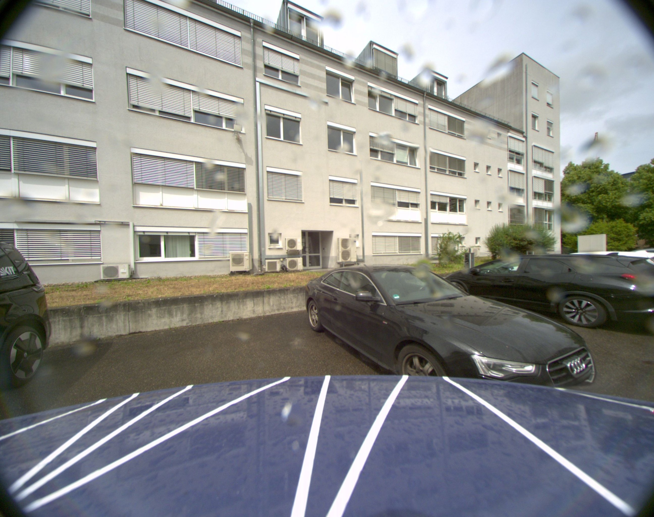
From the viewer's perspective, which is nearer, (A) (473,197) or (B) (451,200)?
(A) (473,197)

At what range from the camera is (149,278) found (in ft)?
30.2

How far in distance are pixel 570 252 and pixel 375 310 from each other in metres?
28.6

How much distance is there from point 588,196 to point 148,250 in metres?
45.3

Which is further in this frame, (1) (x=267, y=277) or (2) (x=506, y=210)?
(2) (x=506, y=210)

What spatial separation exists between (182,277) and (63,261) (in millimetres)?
3582

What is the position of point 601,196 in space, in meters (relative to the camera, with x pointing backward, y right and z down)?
(-27.10, 32.23, -7.57)

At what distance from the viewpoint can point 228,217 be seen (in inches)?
412

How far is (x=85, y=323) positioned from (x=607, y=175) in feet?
161

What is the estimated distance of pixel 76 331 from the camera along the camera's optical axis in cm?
431

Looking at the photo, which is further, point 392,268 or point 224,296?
point 392,268

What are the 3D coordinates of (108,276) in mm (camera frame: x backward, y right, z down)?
(-8369, -8023, 548)

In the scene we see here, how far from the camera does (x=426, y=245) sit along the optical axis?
1606cm

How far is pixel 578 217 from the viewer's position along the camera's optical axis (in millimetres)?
29291

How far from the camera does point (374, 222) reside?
1406 centimetres

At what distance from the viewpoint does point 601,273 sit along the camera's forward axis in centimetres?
441

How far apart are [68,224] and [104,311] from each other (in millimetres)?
6230

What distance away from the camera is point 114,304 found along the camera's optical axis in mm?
5304

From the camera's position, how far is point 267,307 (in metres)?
5.90

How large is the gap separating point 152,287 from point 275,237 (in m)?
5.44

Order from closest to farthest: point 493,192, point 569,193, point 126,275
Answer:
point 126,275 → point 493,192 → point 569,193

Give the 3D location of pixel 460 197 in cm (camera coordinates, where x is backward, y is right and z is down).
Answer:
(-1768, 1016, -487)

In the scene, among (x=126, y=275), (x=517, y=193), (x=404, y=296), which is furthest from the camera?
(x=517, y=193)
